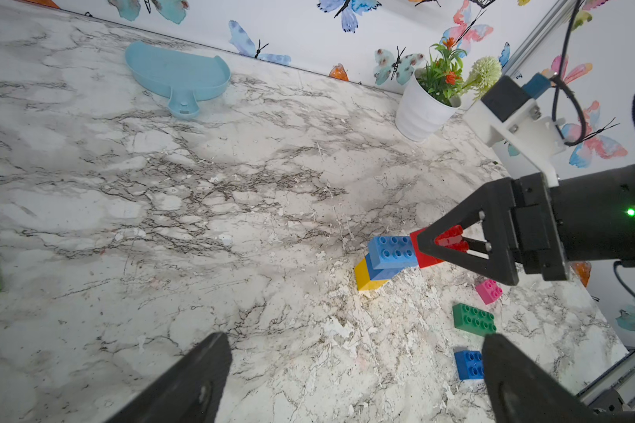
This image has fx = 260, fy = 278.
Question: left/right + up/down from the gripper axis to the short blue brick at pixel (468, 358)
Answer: That's 6.1 inches to the right and 10.1 inches down.

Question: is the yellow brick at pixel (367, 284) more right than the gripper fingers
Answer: Yes.

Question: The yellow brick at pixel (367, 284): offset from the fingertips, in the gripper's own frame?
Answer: Using the gripper's own axes, the move from the fingertips to the yellow brick at pixel (367, 284) is 0.7 inches to the right, 6.6 inches down and 7.8 inches forward.

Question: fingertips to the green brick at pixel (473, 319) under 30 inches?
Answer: Yes.

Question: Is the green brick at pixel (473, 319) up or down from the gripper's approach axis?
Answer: To aim directly at the green brick at pixel (473, 319), the end effector must shift, in its own frame, down.

